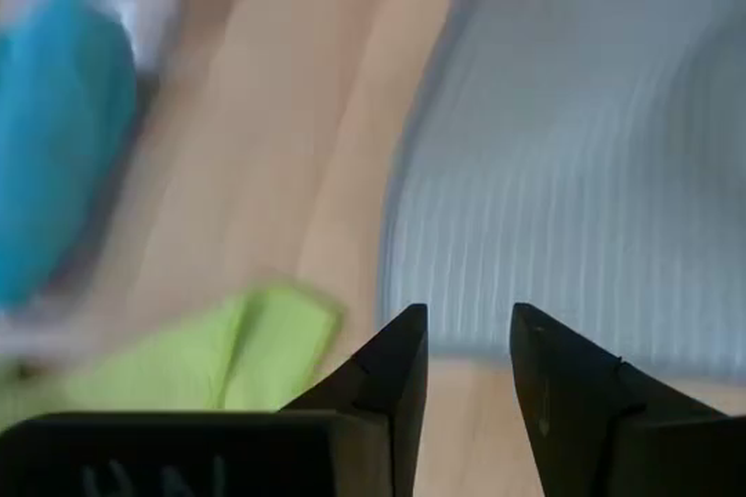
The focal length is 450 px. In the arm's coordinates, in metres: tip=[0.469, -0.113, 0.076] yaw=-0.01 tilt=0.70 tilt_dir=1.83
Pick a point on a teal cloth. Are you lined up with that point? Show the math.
Teal cloth: pixel (57, 69)
Where the gripper would land if lowered vertically: (495, 358)
Offset right in the picture ≈ -0.206 m
Offset up in the picture ≈ 0.140 m
Picture right, in the arm's axes = (cos(yaw), sin(yaw)) = (cos(-0.01), sin(-0.01)) = (1.000, -0.010)
Picture up, in the arm's axes = (-sin(yaw), cos(yaw)) = (0.010, 1.000)
Move = offset right × picture right + offset up × picture up = -0.206 × (1.000, -0.010) + 0.140 × (0.010, 1.000) = (-0.205, 0.142) m
New position = tip + move = (0.469, -0.113) + (-0.205, 0.142) = (0.264, 0.029) m
Length of the move = √((-0.205)² + 0.142²) = 0.249 m
Lined up (within 0.02 m)? 0.249 ≥ 0.02, so no
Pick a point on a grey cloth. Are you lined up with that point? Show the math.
Grey cloth: pixel (627, 187)
Where the gripper would land if lowered vertically: (495, 358)
Offset right in the picture ≈ 0.057 m
Offset up in the picture ≈ 0.066 m
Picture right, in the arm's axes = (cos(yaw), sin(yaw)) = (cos(-0.01), sin(-0.01)) = (1.000, -0.010)
Picture up, in the arm's axes = (-sin(yaw), cos(yaw)) = (0.010, 1.000)
Move = offset right × picture right + offset up × picture up = 0.057 × (1.000, -0.010) + 0.066 × (0.010, 1.000) = (0.058, 0.065) m
New position = tip + move = (0.469, -0.113) + (0.058, 0.065) = (0.527, -0.048) m
Length of the move = √(0.058² + 0.065²) = 0.087 m
Lined up (within 0.02 m)? 0.087 ≥ 0.02, so no
